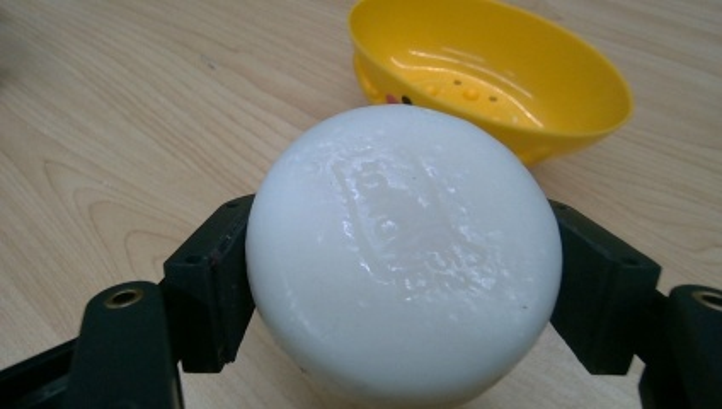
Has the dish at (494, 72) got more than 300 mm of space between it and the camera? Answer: nope
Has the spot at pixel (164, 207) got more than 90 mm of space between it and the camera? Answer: yep
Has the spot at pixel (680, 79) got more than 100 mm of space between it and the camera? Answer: yep
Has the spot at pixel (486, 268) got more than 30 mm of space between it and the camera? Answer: yep
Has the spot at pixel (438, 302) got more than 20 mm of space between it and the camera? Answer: yep
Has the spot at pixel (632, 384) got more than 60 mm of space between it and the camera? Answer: yep
